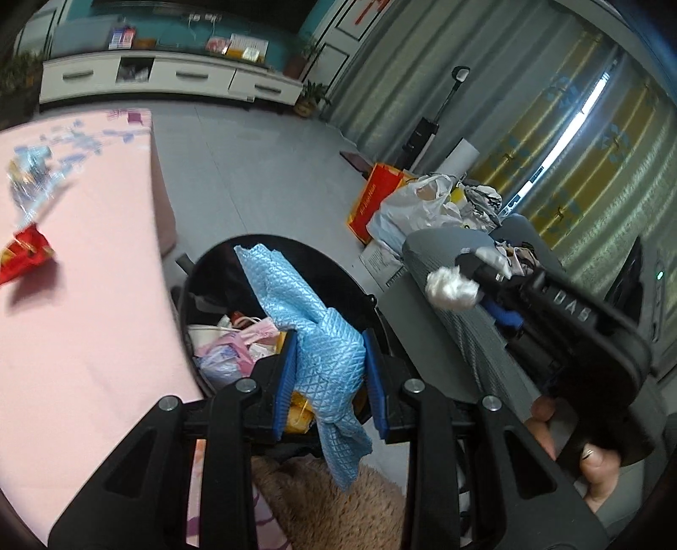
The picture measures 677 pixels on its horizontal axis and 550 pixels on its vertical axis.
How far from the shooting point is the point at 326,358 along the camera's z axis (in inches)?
4.23

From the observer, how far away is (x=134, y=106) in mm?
1033

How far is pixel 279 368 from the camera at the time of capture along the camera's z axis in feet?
0.28

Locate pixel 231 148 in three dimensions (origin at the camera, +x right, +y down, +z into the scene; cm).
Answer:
(-51.9, -66.4, 120.8)

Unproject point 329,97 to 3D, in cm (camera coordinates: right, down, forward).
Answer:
(0.9, -174.6, 217.8)

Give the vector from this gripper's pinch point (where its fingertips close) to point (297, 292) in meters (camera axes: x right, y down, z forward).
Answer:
(-0.015, -0.025, -0.004)

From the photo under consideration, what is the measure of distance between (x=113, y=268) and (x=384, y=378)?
0.779 ft

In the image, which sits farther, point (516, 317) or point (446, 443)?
point (516, 317)

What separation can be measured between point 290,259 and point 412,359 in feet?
1.94

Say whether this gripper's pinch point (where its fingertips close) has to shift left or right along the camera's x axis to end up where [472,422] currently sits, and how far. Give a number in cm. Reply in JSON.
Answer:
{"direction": "right", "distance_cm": 4.3}

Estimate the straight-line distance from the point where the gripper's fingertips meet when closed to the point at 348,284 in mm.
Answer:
196

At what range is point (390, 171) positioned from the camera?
103.1 centimetres

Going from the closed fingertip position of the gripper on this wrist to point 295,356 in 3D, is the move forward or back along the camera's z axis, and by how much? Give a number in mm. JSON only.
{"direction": "back", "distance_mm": 23}

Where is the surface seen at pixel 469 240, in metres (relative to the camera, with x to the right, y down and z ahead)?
(0.475, -0.110, 0.781)

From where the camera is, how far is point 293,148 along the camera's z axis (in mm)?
1549

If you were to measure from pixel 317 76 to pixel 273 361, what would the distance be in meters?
2.63

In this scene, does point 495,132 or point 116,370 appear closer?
point 116,370

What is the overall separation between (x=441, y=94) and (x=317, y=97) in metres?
1.16

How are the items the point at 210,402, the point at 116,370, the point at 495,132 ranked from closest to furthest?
the point at 210,402 → the point at 116,370 → the point at 495,132

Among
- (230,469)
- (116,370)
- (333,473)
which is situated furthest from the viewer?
(116,370)

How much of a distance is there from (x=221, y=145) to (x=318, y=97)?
1416 mm

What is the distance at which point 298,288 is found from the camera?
0.417 feet

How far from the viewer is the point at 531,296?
98mm

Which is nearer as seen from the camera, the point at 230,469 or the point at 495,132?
the point at 230,469

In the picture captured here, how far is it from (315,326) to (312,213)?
3.587 ft

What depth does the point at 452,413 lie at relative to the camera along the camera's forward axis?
0.06 metres

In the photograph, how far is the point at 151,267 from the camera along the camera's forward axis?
0.654 ft
